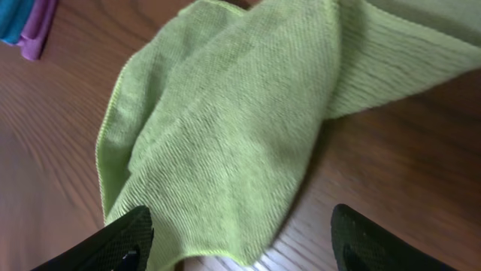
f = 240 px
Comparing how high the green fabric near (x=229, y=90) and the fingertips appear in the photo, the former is higher.
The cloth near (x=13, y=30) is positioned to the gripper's left.
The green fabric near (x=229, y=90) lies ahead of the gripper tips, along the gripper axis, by 5 cm.
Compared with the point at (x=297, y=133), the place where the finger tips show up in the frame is lower.
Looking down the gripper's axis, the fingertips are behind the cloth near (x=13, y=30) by 27 cm.
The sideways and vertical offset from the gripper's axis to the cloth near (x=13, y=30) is 30 cm to the left and 6 cm up.
